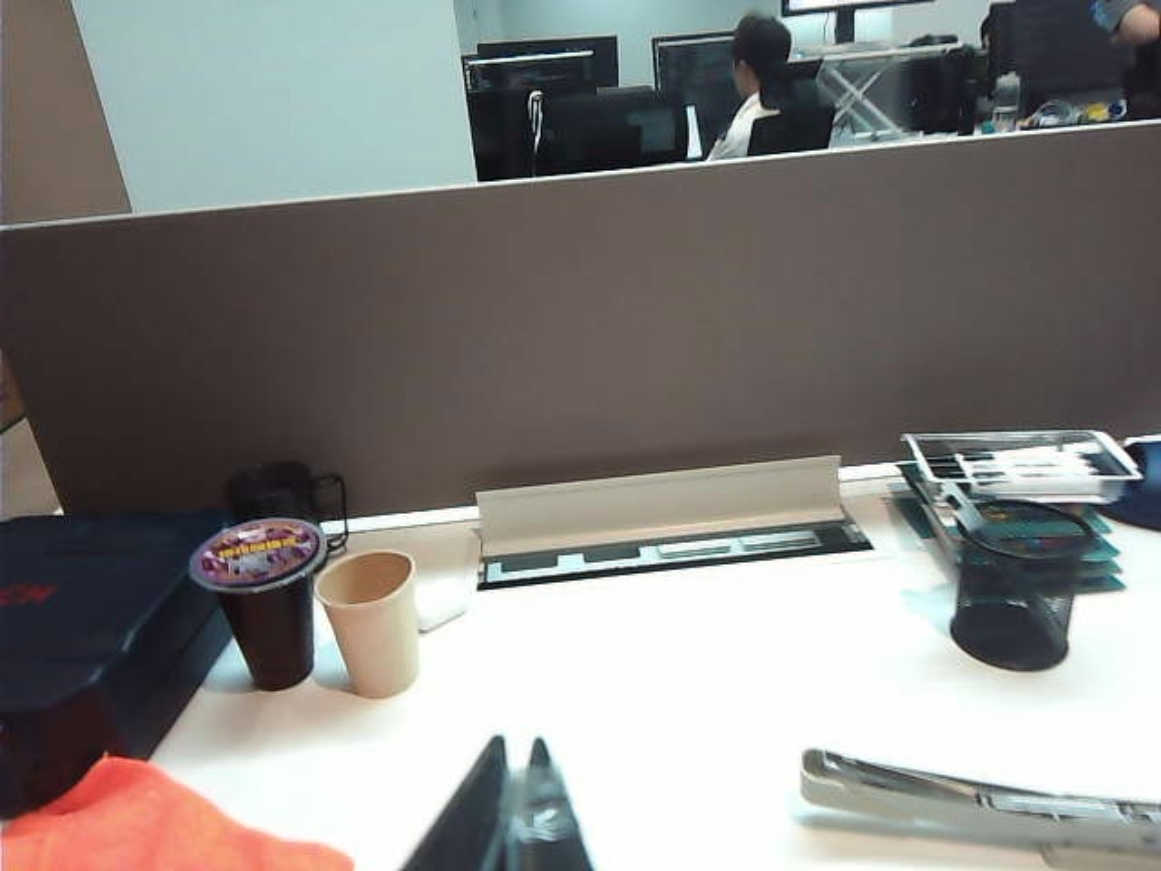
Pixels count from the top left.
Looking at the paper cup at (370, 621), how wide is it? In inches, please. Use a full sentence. The breadth of the paper cup at (370, 621) is about 2.4 in.
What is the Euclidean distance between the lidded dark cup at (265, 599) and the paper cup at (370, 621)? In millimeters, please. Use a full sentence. The real-world distance between the lidded dark cup at (265, 599) and the paper cup at (370, 621) is approximately 77 mm.
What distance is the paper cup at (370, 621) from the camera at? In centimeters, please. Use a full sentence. The camera is separated from the paper cup at (370, 621) by 59.0 cm.
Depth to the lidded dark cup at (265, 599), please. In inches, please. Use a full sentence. The lidded dark cup at (265, 599) sits 23.3 in from the camera.
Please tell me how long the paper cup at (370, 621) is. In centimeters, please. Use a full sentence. The longest measurement of the paper cup at (370, 621) is around 10.9 cm.
